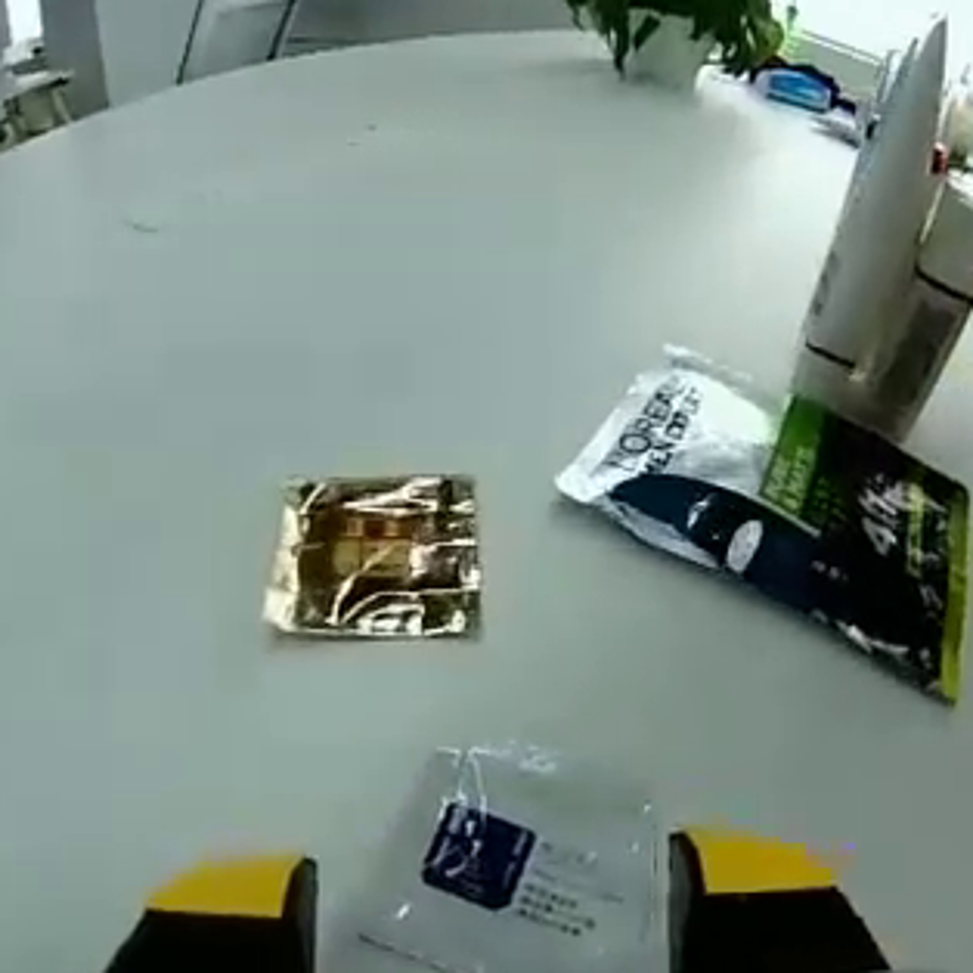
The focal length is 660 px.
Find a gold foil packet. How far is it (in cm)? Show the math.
Position in the image: (379, 553)
Edge pixels: (277, 556), (475, 556)
Apparent size = 475 - 277 = 198 px
True size ≈ 6.2 cm
Distance = focal length × true size / apparent size = 660 × 6.2 / 198 = 20.7 cm
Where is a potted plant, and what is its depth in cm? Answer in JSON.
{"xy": [677, 1], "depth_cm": 66.5}
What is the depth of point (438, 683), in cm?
17.5
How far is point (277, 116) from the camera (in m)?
0.556
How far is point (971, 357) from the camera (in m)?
0.322
